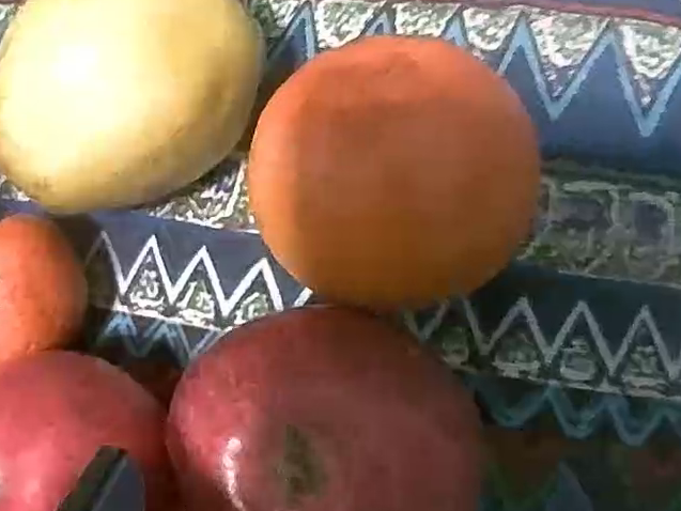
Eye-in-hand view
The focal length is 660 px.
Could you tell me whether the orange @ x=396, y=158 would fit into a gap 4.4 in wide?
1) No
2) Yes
2) Yes
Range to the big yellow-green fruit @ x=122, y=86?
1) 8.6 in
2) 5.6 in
2) 5.6 in
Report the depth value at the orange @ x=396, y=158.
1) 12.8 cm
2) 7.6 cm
1) 12.8 cm
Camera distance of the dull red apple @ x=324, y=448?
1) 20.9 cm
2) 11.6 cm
2) 11.6 cm
